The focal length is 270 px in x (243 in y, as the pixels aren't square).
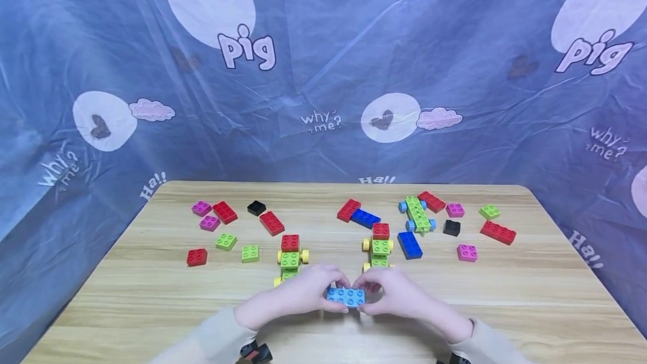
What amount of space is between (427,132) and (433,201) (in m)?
0.18

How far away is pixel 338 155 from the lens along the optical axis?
66.3cm

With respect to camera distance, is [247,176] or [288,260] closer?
[288,260]

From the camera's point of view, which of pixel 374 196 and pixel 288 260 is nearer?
pixel 288 260

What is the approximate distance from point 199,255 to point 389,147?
0.48 m

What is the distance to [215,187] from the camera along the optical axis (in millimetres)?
724

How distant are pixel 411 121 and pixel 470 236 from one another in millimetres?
310

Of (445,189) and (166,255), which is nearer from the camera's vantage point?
(166,255)

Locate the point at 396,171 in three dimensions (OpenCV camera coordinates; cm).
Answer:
(18.8, -3.1, 68.7)

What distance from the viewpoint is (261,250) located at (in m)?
0.57

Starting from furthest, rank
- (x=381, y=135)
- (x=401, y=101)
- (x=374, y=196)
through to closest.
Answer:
1. (x=374, y=196)
2. (x=381, y=135)
3. (x=401, y=101)

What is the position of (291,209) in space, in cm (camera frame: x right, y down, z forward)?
(-7.9, 7.6, 65.9)

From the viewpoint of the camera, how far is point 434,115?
0.57 meters

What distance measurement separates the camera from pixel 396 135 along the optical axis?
60.4cm

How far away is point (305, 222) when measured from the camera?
0.63 metres

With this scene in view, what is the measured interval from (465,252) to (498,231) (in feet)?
0.36

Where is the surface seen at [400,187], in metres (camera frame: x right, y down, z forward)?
(0.205, 0.016, 0.709)

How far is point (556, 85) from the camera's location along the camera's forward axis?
51.4 centimetres

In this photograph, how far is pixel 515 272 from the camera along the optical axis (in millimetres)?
508

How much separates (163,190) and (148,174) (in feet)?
0.20

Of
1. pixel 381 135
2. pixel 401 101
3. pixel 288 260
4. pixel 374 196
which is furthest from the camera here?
pixel 374 196

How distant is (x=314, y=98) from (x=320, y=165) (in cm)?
20.4

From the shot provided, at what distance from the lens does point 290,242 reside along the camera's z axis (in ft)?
1.64
